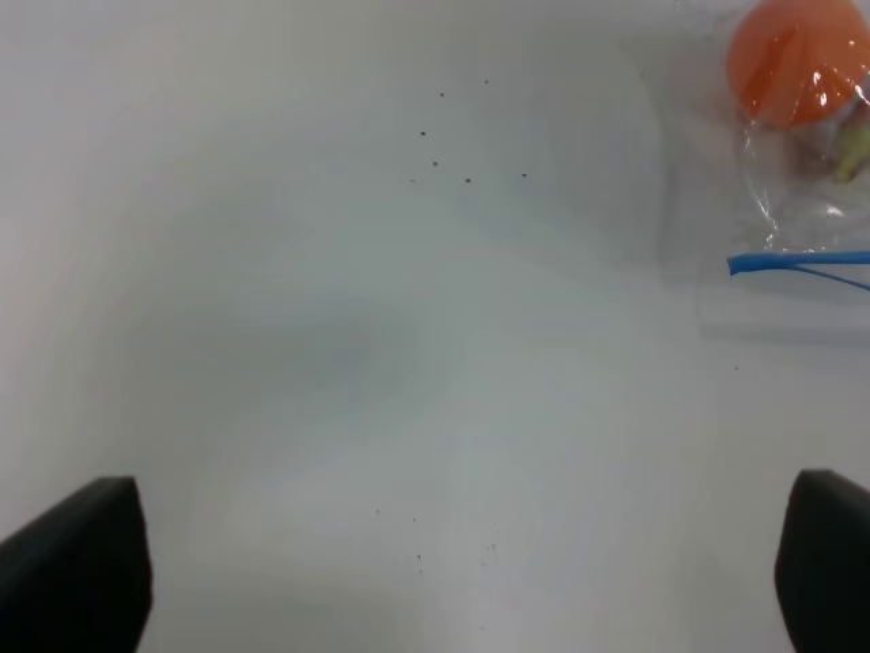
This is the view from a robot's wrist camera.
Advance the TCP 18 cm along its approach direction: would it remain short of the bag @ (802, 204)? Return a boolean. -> True
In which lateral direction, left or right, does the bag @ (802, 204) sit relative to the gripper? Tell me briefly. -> Easy: right.
